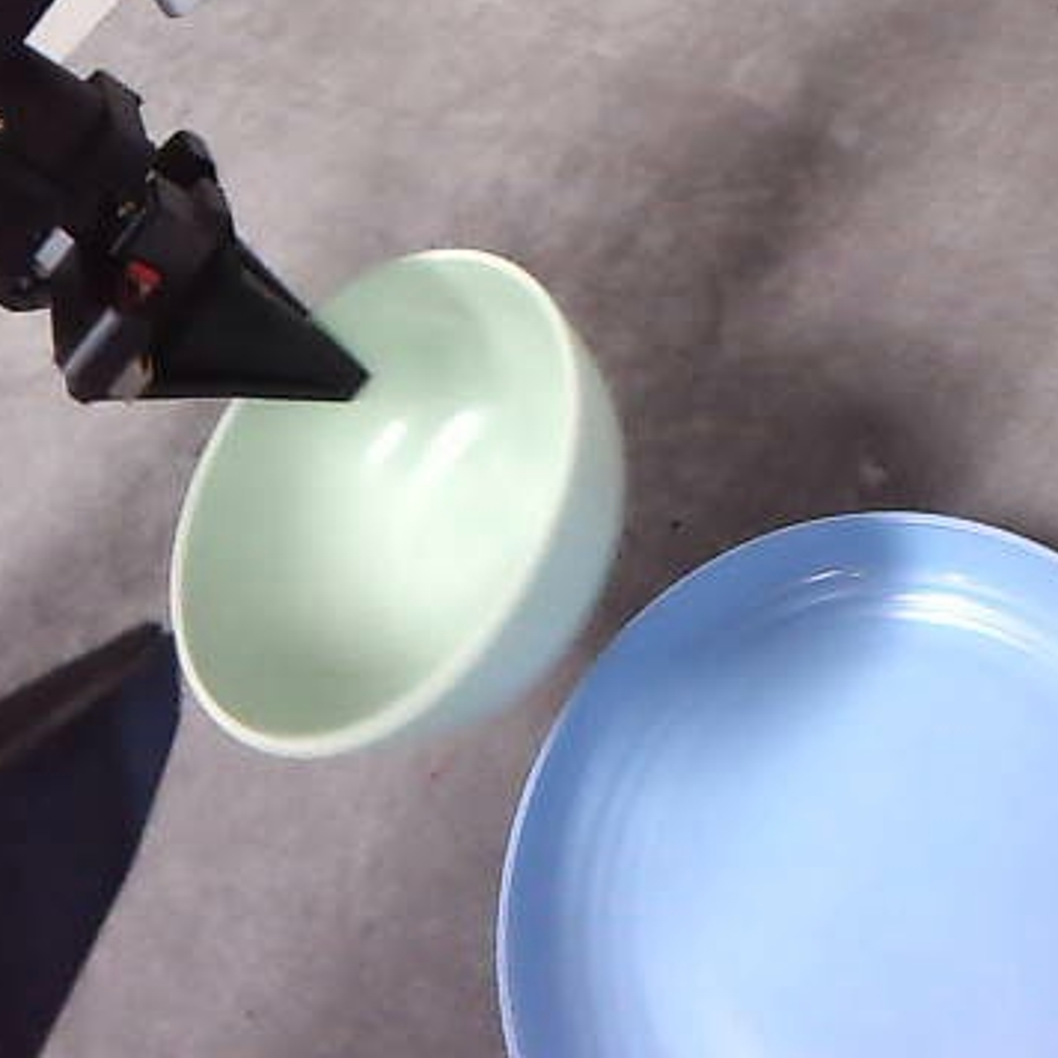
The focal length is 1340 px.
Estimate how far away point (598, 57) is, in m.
0.597
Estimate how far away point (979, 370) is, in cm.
42.8
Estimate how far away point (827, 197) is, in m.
0.495
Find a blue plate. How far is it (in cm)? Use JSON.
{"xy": [854, 806], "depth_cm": 36.2}
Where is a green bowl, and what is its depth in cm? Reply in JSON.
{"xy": [396, 551], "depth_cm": 39.2}
